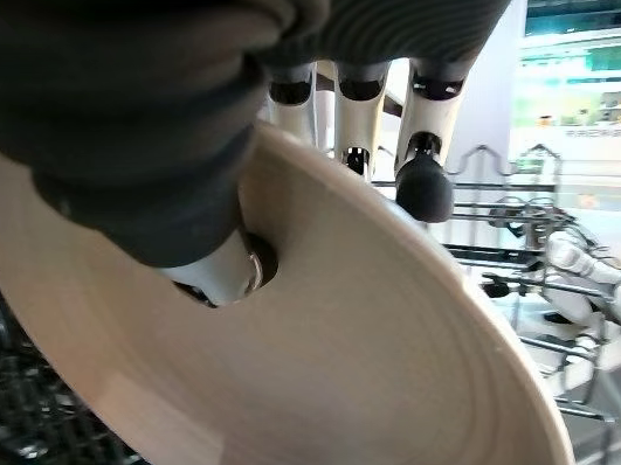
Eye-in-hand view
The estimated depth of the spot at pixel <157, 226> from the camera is 2.4 inches.
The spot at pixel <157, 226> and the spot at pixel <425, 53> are 2.8 inches apart.
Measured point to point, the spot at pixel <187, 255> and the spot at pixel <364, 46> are 2.3 inches apart.
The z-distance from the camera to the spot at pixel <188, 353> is 6.5 inches.
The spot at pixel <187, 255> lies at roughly 2.8 inches from the camera.
